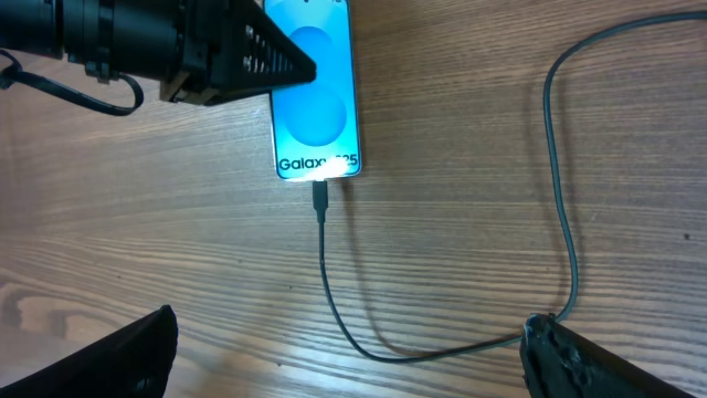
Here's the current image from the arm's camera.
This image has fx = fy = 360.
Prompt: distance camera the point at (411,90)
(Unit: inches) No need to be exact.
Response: 11 inches

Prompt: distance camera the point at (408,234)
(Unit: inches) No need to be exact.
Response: 11 inches

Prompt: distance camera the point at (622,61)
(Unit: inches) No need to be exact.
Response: 9 inches

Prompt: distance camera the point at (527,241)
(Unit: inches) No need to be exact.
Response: 10 inches

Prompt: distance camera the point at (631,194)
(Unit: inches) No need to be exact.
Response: 9 inches

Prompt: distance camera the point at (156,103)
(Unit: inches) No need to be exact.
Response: 16 inches

